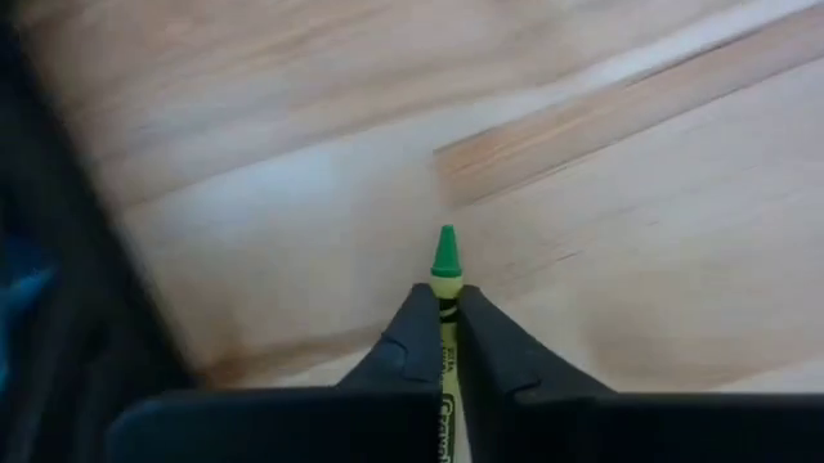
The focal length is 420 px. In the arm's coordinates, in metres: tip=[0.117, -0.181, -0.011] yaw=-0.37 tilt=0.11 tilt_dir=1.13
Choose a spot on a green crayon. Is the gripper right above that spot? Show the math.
Green crayon: at (447, 263)
Going straight down, the gripper lands at: (453, 307)
Offset right in the picture ≈ -0.002 m
Offset up in the picture ≈ 0.014 m
Picture right, in the arm's axes = (cos(yaw), sin(yaw)) = (cos(-0.37), sin(-0.37)) = (0.932, -0.362)
Picture up, in the arm's axes = (-sin(yaw), cos(yaw)) = (0.362, 0.932)
Move = offset right × picture right + offset up × picture up = -0.002 × (0.932, -0.362) + 0.014 × (0.362, 0.932) = (0.003, 0.014) m
Target = tip + move = (0.117, -0.181) + (0.003, 0.014) = (0.120, -0.167) m
Distance to move = √(0.003² + 0.014²) = 0.014 m
Lined up (within 0.02 m)? 0.014 < 0.02, so yes
